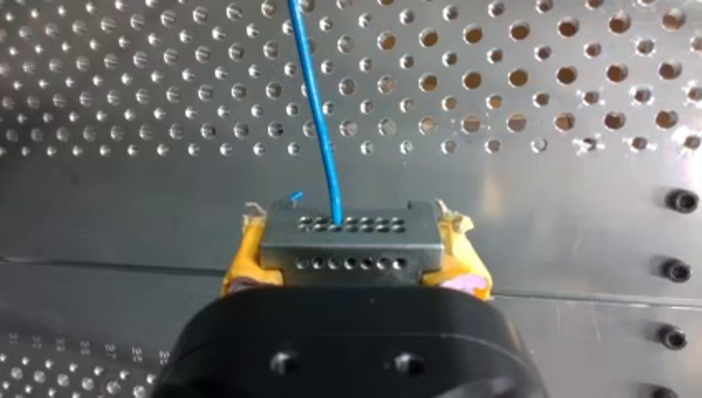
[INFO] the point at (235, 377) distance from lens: 2.9 in
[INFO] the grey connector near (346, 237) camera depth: 4.8 in
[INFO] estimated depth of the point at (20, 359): 13.5 in
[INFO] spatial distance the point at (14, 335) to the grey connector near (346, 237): 12.9 in
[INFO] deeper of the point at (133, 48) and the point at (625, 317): the point at (133, 48)
